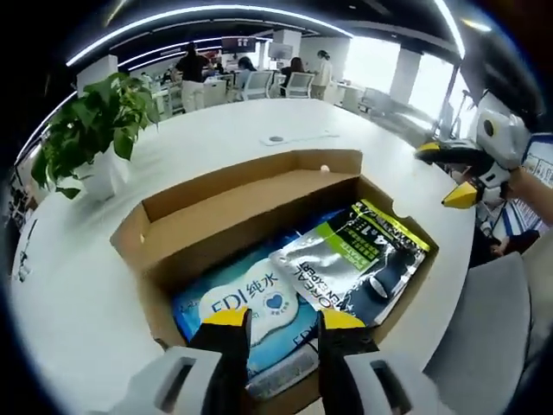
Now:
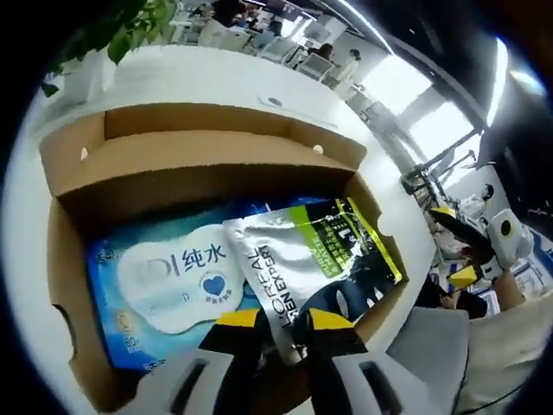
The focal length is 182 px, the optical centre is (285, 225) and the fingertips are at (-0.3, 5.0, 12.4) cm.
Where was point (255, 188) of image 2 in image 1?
[284, 223]
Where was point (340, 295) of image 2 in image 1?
[373, 280]
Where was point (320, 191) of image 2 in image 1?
[338, 204]
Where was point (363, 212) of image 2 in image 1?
[378, 206]
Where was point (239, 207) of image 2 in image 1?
[277, 241]
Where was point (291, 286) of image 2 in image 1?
[332, 285]
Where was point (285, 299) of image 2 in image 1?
[329, 296]
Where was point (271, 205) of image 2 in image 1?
[301, 231]
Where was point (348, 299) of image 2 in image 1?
[383, 282]
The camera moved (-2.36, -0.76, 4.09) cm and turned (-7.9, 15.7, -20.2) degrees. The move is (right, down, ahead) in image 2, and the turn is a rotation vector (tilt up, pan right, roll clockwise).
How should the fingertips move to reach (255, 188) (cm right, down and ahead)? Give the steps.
In image 1: (284, 223)
Lens distortion: small
With the camera's turn undone = (284, 223) rotated by (7.9, -15.7, 20.2) degrees = (239, 188)
Parallax in x = 239 − 255 = -16 px
Pixels from centre = 239 − 285 = -46 px
Depth = (focal length × move right − pixels from centre × move ahead) / parallax = (182 × (-2.36) − (-46) × 4.09) / (-16) = (-429.52 − (-188.14)) / (-16) = -241.38 / (-16) = 15.1 cm
Right of the camera = (x − centre x) × depth / focal length = (255 − 285) × 15.1 / 182 = -2.5 cm
Down from the camera = (y − centre y) × depth / focal length = (188 − 225) × 15.1 / 182 = -3.1 cm
From the fingertips = (right, down, depth) − fingertips = (-2.5, -3.1, 15.1) − (-0.3, 5.0, 12.4) = (-2.2, -8.1, 2.7) cm
Between the fingers? no
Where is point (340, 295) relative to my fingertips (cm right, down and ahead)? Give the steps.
In image 1: (373, 280)
Lens distortion: too large to triangulate
Estimated depth ≈ 13.9 cm
Right of the camera ≈ 4.6 cm
Down from the camera ≈ 5.8 cm
From the fingertips = (right, down, depth) − fingertips = (4.6, 5.8, 13.9) − (-0.3, 5.0, 12.4) = (4.9, 0.8, 1.5) cm
Between the fingers? maybe
